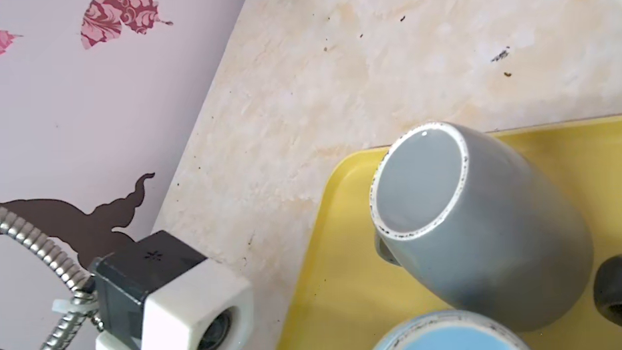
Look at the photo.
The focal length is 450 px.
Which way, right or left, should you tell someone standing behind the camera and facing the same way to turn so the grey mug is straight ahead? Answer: right
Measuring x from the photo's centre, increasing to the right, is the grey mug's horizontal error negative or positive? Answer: positive
